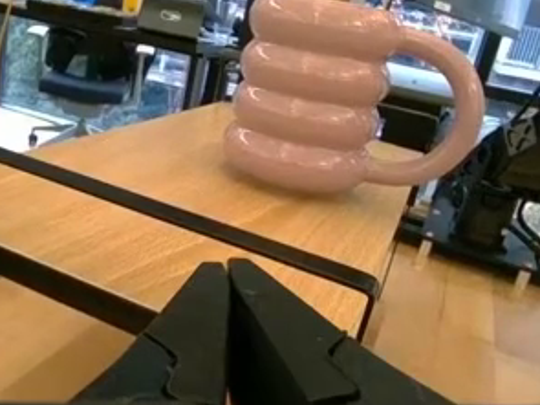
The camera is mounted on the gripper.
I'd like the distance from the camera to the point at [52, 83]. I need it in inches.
99.8 inches
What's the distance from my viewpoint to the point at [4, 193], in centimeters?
24.1 centimeters
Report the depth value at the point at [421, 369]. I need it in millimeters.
490 millimeters
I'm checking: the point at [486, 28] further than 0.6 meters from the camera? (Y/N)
Y
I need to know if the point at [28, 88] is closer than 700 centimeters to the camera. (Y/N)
Y
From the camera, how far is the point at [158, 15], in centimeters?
171.2 centimeters
